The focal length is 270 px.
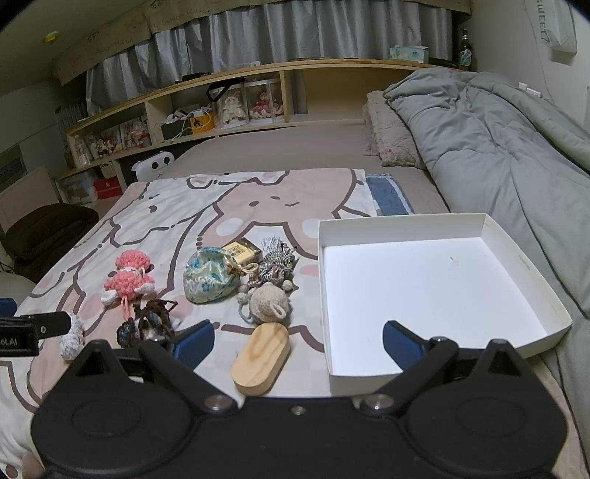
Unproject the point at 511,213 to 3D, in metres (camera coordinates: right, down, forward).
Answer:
(0.370, -0.076, 0.375)

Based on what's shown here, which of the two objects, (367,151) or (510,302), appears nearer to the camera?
(510,302)

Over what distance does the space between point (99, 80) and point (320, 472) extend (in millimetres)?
2126

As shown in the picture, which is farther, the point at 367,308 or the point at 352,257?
the point at 352,257

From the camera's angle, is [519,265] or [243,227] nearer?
[519,265]

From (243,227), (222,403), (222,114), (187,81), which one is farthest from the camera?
(222,114)

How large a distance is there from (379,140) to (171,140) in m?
1.033

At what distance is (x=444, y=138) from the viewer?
1.960ft

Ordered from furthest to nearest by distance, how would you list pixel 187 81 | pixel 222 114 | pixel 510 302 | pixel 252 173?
pixel 222 114 > pixel 187 81 > pixel 252 173 > pixel 510 302

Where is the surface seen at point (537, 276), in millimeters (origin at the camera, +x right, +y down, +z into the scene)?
(339, 28, 286)

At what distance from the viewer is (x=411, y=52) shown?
3.037ft

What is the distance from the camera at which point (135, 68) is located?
1.180 m

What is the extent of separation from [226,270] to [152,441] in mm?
355

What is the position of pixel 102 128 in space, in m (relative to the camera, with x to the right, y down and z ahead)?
(-1.259, -0.812, 1.266)

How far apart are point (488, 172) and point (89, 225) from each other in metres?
1.532

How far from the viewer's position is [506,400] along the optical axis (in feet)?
0.149

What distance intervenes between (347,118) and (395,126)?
1.413ft

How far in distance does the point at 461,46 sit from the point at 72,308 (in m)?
1.778

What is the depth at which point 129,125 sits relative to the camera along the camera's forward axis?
123.5 cm

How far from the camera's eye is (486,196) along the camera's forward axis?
1.436 feet

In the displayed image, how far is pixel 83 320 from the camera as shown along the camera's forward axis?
0.338 meters

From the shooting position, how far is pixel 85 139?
122.7cm

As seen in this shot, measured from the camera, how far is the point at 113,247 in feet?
1.649
